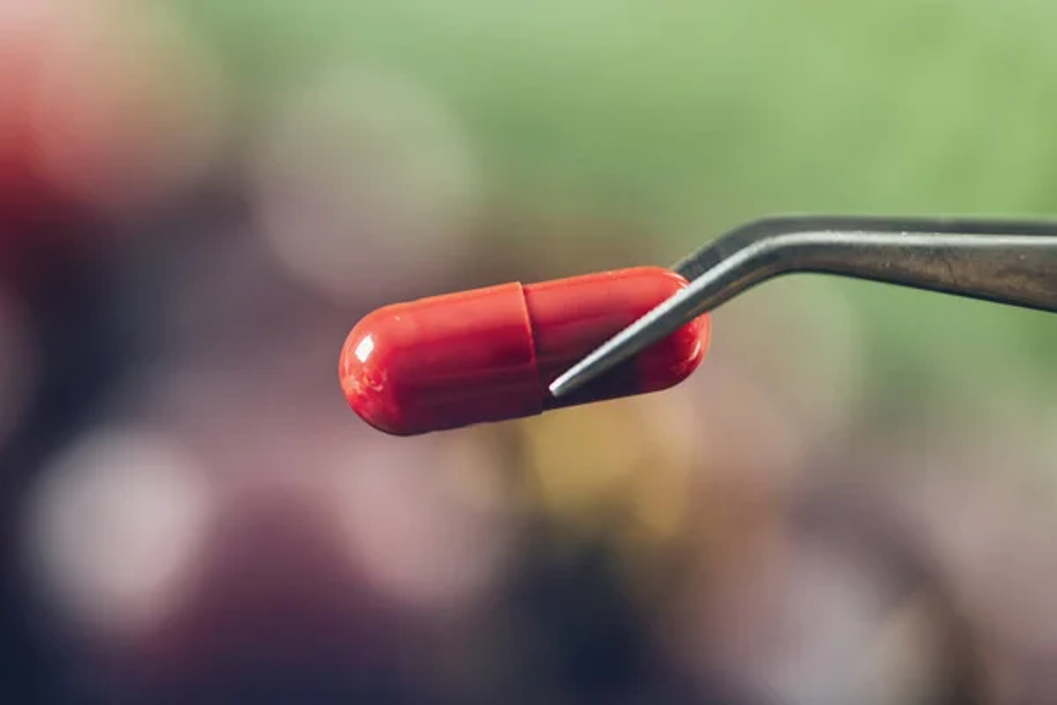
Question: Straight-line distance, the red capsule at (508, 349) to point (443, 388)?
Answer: 0.4 centimeters

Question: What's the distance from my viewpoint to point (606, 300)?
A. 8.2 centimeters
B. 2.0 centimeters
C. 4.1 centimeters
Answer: A

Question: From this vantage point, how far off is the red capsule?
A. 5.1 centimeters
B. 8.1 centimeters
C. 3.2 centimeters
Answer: B

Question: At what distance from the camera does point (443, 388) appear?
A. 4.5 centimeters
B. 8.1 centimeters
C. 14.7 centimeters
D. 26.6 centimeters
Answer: B

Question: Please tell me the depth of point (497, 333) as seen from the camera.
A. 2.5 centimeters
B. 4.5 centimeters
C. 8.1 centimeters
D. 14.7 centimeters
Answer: C

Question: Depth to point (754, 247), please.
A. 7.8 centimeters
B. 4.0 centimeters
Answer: A

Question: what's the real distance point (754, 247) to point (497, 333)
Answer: 1.5 centimeters

